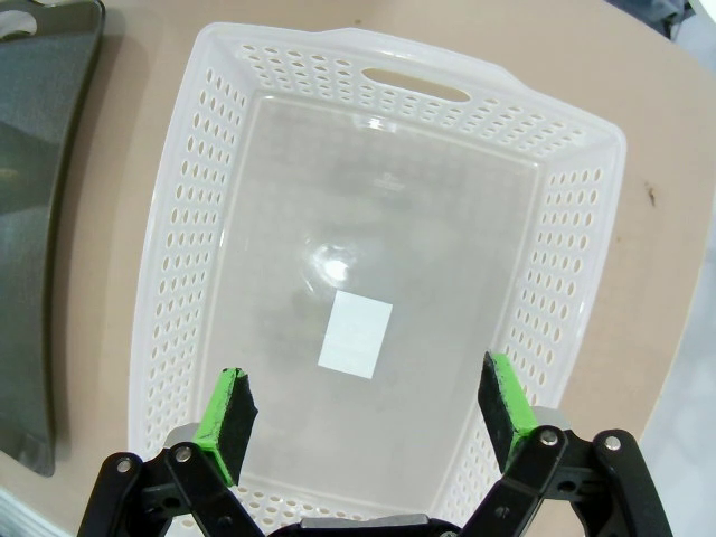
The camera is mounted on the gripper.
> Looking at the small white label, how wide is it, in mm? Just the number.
35
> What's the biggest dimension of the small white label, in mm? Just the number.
50
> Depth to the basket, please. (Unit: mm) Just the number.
244
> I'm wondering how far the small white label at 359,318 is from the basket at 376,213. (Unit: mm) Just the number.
66
